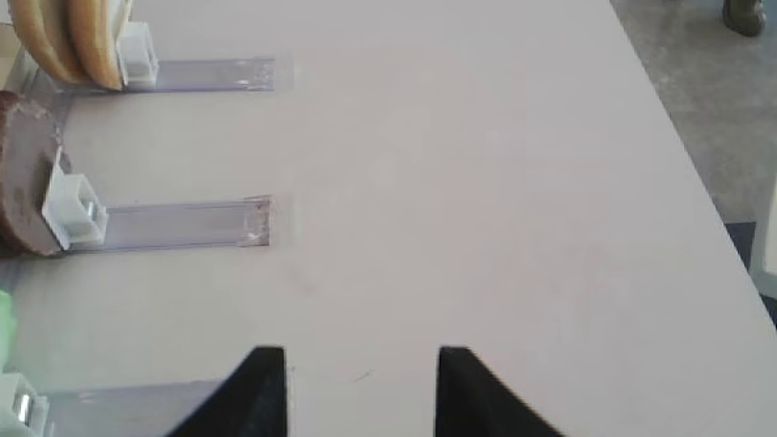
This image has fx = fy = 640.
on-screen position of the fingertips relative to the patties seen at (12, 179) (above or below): below
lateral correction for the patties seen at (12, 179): left
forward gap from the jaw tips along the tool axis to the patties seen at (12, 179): 8.4in
